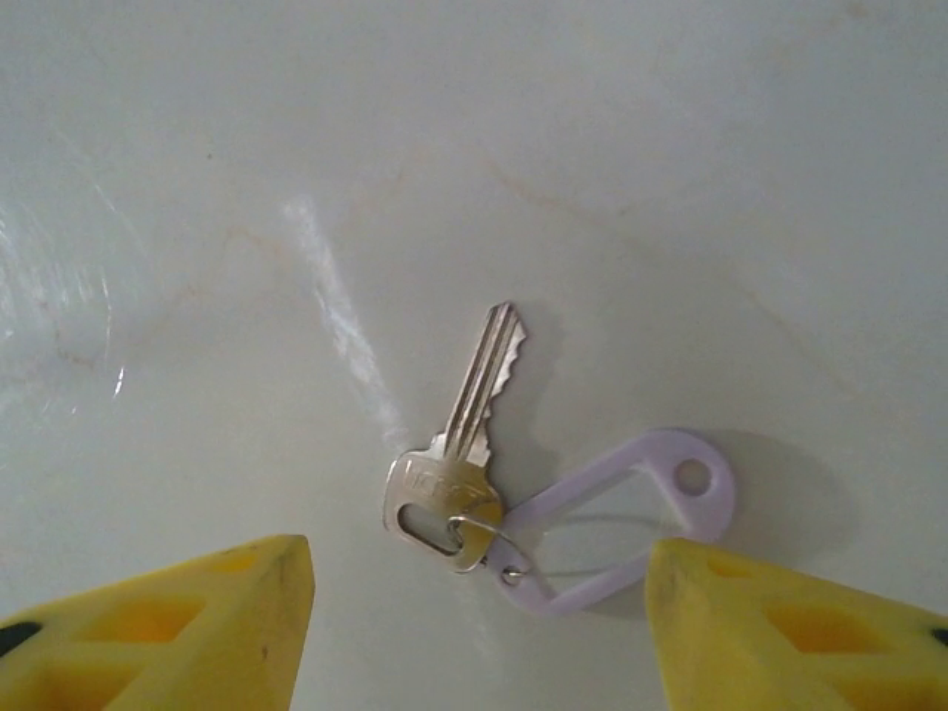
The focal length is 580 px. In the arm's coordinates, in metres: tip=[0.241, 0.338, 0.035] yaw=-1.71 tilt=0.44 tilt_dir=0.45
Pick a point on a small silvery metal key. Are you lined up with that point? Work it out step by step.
Small silvery metal key: pixel (439, 482)
Where the gripper would land: (506, 516)
Error right in the image ≈ -0.015 m
Error up in the image ≈ 0.005 m
Image right, in the arm's axes = (cos(yaw), sin(yaw)) = (cos(-1.71), sin(-1.71)) = (-0.139, -0.990)
Image up, in the arm's axes = (-sin(yaw), cos(yaw)) = (0.990, -0.139)
Move = error right × image right + error up × image up = -0.015 × (-0.139, -0.990) + 0.005 × (0.990, -0.139) = (0.007, 0.014) m
Target = tip + move = (0.241, 0.338) + (0.007, 0.014) = (0.248, 0.352) m
Length of the move = √(0.007² + 0.014²) = 0.016 m
Lined up (within 0.02 m)? 0.016 < 0.02, so yes
